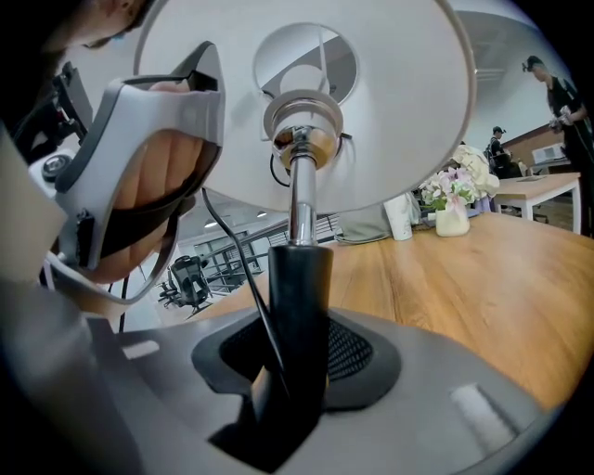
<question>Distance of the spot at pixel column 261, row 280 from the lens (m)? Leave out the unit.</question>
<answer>0.491</answer>
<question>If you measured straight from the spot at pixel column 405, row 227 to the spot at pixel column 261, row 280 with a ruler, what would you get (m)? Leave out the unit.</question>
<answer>0.516</answer>
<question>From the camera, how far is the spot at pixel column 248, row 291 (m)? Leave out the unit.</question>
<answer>0.419</answer>
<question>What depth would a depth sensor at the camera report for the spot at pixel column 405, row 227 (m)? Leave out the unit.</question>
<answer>0.371</answer>
